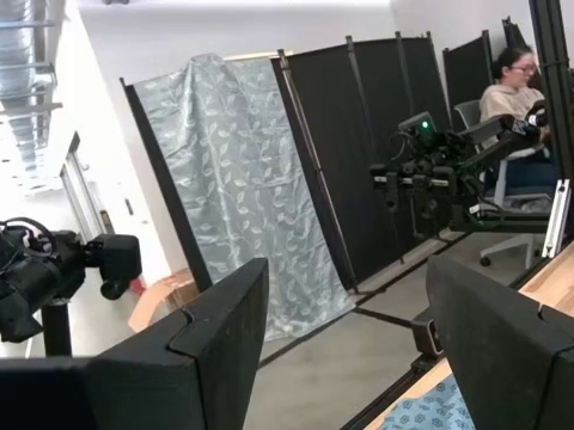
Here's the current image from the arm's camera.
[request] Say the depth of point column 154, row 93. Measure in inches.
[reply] Point column 154, row 93 sits about 92.4 in away.
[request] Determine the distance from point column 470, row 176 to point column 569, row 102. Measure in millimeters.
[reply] Roughly 256 mm.
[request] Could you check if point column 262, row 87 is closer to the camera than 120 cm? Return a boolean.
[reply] False
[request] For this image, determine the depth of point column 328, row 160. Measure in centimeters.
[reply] It's 285.5 cm away.
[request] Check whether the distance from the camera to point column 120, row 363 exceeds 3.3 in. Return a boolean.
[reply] False
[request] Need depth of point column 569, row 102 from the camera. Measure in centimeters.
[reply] Around 66.3 cm.
